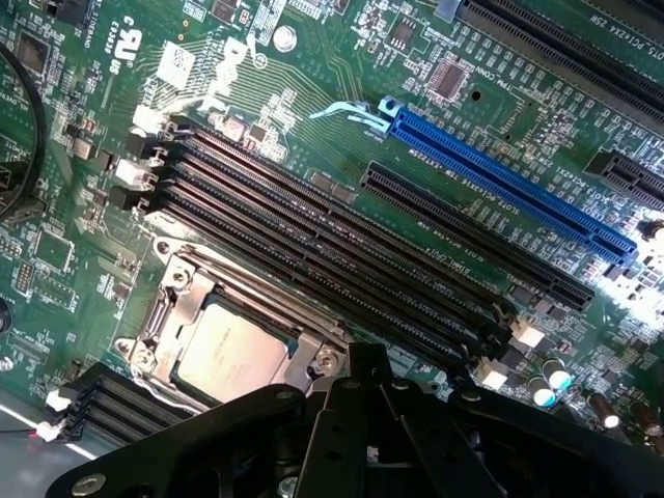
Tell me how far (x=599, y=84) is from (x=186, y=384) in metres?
0.191

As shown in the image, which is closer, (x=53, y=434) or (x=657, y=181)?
(x=657, y=181)

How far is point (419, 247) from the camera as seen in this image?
0.152m

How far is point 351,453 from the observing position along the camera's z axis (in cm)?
7.9

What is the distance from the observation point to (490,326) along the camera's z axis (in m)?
0.153

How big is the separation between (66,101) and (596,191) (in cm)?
19.6

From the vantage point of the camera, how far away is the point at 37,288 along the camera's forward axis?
0.609 ft

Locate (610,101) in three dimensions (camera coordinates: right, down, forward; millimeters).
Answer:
(86, -47, 124)

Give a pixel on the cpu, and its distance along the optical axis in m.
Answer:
(231, 356), 0.170 m

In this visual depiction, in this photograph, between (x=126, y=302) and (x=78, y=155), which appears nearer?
(x=78, y=155)

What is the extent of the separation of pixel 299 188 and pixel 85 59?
0.306ft

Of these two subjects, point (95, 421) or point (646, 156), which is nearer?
point (646, 156)

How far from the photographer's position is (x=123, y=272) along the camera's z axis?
175 millimetres

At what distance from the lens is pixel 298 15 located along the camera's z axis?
0.135 metres

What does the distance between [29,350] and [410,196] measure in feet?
0.644

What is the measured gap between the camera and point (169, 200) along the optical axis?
0.513 feet

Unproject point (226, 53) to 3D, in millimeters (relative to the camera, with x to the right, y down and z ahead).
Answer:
(-37, -70, 142)

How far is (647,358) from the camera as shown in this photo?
0.152m
